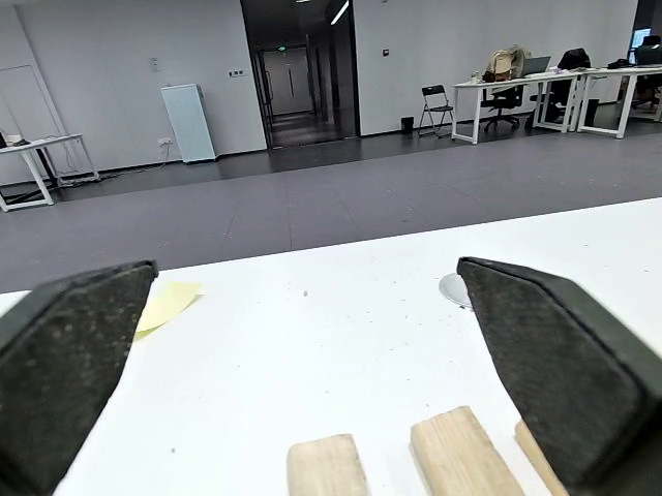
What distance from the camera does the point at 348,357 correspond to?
26.1 cm

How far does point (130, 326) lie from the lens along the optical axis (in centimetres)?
8.3

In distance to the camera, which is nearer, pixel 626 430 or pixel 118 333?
pixel 626 430

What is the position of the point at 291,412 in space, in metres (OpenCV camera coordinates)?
(-0.024, 0.108, 0.219)

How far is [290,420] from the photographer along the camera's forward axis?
214 mm

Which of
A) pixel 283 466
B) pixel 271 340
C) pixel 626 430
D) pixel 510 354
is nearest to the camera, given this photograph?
pixel 626 430

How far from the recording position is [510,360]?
74 millimetres

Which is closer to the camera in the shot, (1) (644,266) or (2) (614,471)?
(2) (614,471)

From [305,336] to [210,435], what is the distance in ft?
0.354

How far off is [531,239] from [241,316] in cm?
37.0

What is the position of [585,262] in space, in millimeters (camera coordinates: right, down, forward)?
(285, 4, 343)

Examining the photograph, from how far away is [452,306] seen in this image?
0.303 meters

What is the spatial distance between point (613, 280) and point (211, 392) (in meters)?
0.391

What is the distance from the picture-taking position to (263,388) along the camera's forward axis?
0.792ft

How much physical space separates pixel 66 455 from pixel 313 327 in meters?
0.241

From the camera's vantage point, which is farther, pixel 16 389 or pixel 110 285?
pixel 110 285

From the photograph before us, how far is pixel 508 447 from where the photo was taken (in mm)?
181

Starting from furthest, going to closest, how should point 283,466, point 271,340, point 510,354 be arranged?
point 271,340 > point 283,466 > point 510,354

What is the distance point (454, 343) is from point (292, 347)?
138 millimetres

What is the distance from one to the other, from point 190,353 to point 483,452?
239mm

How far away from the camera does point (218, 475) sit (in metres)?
0.186

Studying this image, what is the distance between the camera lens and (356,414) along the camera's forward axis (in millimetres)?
212

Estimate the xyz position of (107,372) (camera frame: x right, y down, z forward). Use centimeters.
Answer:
(-5.1, 2.7, 7.4)
